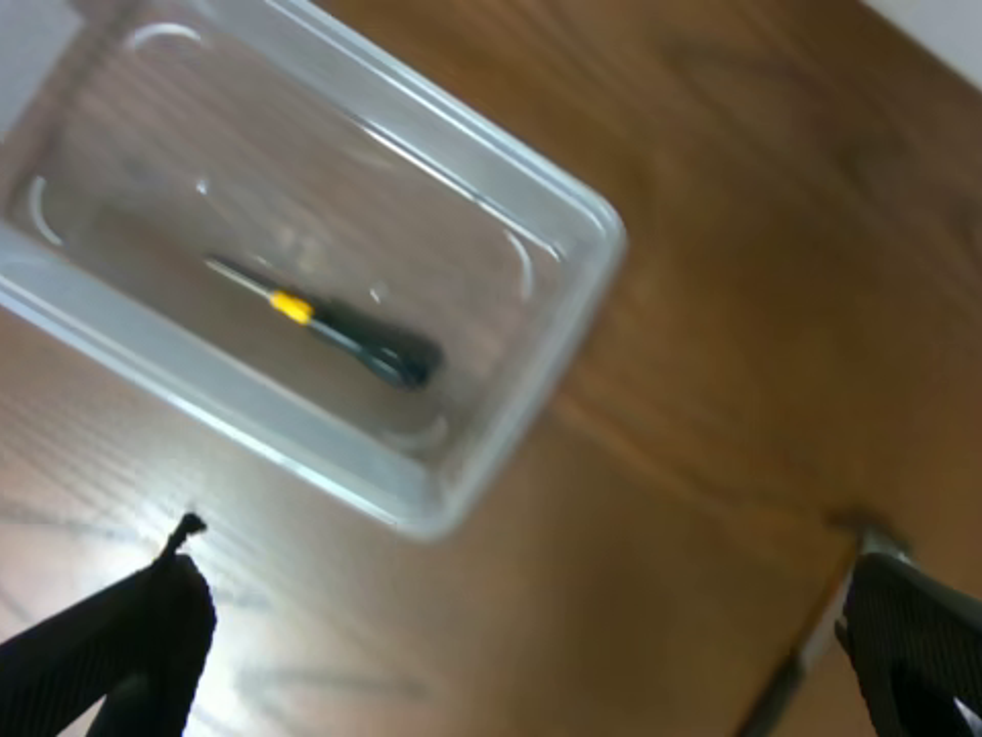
Does aligning the hand with the screwdriver at (x=397, y=355) involve moving right? no
Operator question: is the container at (x=121, y=140) to the gripper's left in this view? yes
How far must the end effector move forward until its tips are level with the container at (x=121, y=140)? Round it. 33 cm
